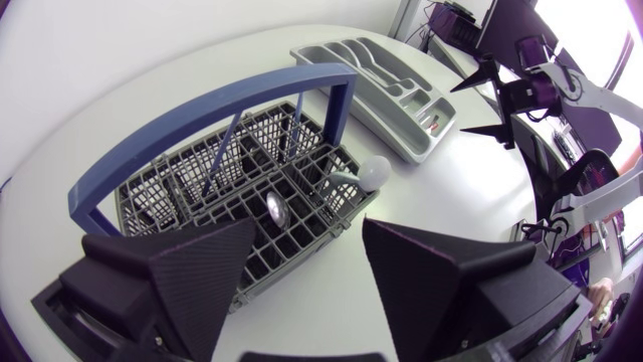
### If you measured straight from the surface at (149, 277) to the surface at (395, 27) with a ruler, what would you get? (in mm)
1030 mm

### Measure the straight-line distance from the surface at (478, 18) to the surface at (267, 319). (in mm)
2403 mm

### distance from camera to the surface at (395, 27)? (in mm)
784 mm

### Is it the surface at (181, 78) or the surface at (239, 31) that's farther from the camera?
The surface at (239, 31)

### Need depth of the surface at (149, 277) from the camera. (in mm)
38 mm

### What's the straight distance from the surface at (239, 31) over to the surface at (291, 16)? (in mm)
207 mm

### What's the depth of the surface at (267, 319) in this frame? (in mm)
220 mm

